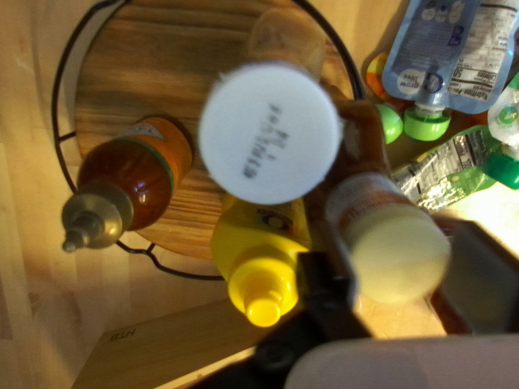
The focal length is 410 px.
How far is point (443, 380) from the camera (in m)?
0.072
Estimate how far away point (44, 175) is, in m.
0.388
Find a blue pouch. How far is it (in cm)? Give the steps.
Position in the image: (451, 55)
Opposite edges: (392, 46), (505, 79)
Size in pixels = √((505 - 392)² + (79 - 46)²) = 118 px
Real size ≈ 7.9 cm
Distance from the camera = focal length · real size / size in pixels = 410 · 7.9 / 118 = 27.4 cm
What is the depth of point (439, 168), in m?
0.329
